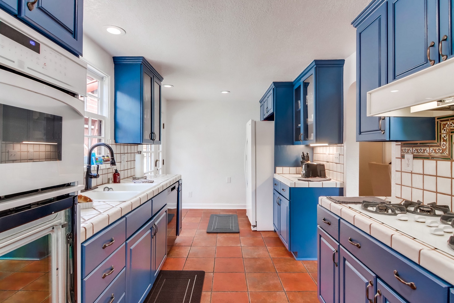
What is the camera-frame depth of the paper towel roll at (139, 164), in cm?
288.1
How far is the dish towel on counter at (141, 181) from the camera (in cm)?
245.3
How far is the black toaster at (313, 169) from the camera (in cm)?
294.9
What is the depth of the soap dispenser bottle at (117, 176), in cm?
242.2
